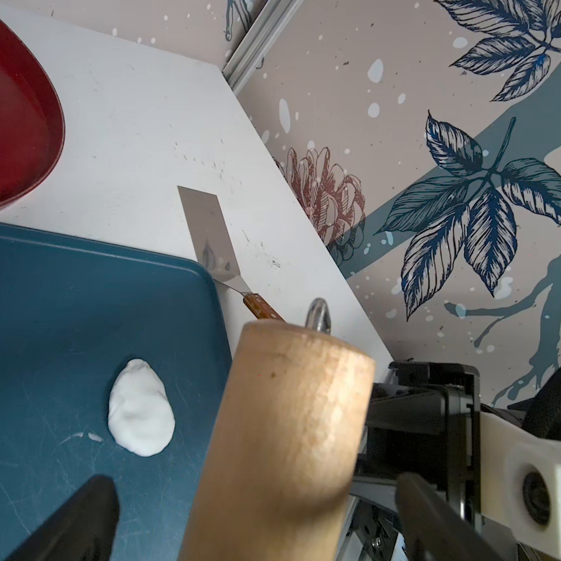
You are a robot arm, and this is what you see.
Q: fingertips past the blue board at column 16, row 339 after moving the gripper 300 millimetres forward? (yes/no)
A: Yes
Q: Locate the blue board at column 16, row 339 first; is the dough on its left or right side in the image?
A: Right
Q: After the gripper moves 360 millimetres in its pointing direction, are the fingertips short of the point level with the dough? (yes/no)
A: No
